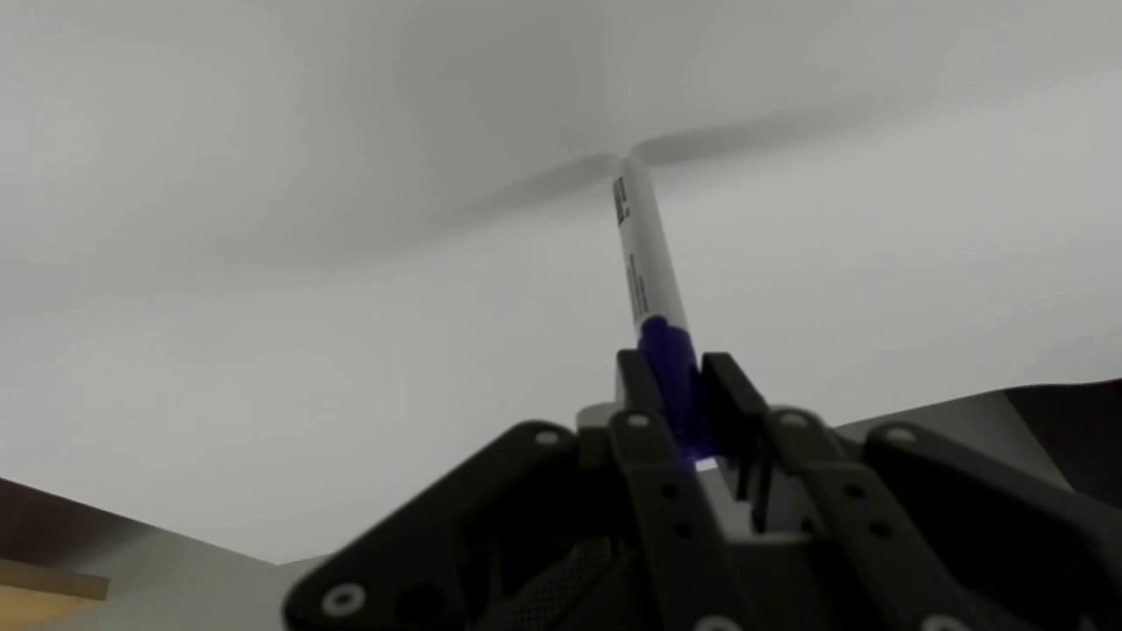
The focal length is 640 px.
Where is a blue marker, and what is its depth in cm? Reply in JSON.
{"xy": [652, 286], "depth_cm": 19.7}
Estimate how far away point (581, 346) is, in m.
0.375
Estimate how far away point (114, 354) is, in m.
0.335
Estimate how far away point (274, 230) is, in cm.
27.5
